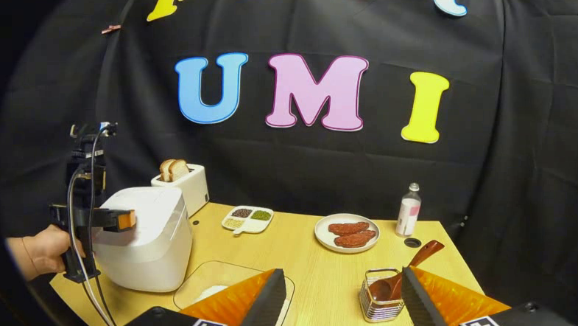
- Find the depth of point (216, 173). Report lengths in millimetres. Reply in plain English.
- The depth of point (216, 173) is 949 mm.
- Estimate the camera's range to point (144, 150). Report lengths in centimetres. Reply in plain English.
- The camera sees point (144, 150) at a depth of 92.3 cm.
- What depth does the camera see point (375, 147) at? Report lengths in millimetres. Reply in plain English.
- Point (375, 147) sits 801 mm from the camera.
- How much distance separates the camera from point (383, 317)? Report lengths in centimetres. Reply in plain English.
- The camera sees point (383, 317) at a depth of 32.1 cm.
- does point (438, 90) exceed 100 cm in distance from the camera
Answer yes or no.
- no
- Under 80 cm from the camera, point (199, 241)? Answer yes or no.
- yes
